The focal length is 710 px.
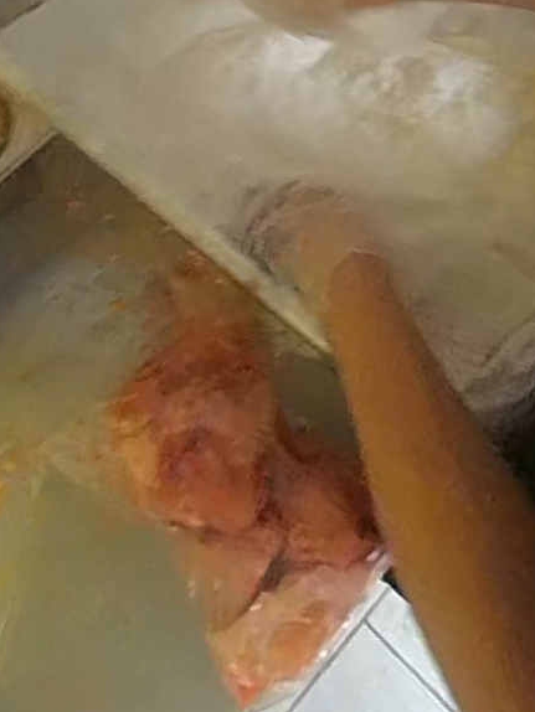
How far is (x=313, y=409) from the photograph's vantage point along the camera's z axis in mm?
525

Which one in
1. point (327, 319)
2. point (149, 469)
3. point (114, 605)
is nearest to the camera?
point (327, 319)

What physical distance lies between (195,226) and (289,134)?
0.576 feet

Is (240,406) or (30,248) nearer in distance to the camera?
(240,406)

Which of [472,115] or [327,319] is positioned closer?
[327,319]

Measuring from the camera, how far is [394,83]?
1.858 feet

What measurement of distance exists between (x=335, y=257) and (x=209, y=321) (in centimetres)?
17.8

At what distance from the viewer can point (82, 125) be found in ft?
1.458

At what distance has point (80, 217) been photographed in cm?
58.9

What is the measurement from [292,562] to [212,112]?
1.133 feet

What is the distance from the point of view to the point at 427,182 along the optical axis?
0.562 meters

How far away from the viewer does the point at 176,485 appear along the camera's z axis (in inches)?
19.11

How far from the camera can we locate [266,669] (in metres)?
0.513

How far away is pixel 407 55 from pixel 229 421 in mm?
331

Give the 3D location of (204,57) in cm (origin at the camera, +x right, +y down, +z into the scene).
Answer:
(-5.4, -25.8, 57.6)

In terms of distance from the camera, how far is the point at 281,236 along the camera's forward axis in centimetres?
43.4

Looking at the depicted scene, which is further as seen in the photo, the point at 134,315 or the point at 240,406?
the point at 134,315

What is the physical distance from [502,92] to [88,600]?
505 mm

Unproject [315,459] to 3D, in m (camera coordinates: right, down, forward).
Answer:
(0.032, 0.067, 0.506)

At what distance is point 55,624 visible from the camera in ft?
1.787

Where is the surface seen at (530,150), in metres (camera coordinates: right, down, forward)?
(0.210, -0.165, 0.559)

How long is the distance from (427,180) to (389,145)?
4.3 cm

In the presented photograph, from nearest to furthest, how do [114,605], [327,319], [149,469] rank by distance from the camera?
[327,319], [149,469], [114,605]
